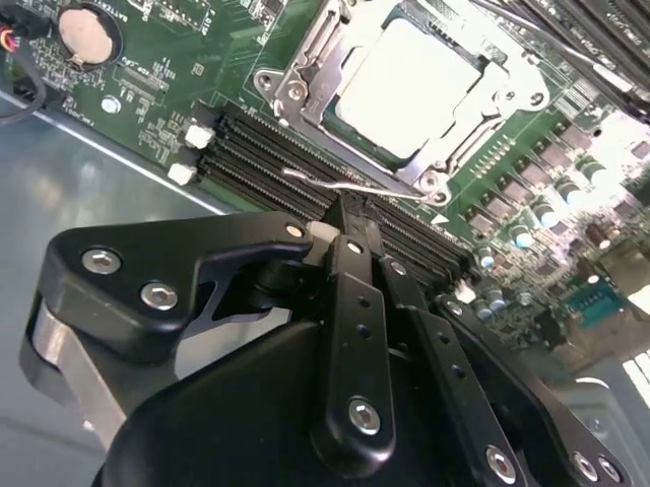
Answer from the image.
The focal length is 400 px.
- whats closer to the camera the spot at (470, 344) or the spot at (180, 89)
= spot at (470, 344)
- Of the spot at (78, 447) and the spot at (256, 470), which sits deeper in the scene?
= spot at (78, 447)
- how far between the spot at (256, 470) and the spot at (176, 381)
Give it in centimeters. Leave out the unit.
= 2.2
